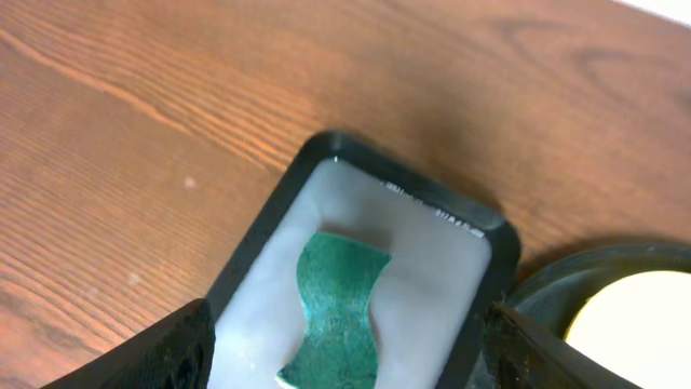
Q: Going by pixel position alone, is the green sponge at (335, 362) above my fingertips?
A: No.
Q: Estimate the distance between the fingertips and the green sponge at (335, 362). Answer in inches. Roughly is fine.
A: 7 inches in a straight line.
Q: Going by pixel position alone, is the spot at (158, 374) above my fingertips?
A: No.
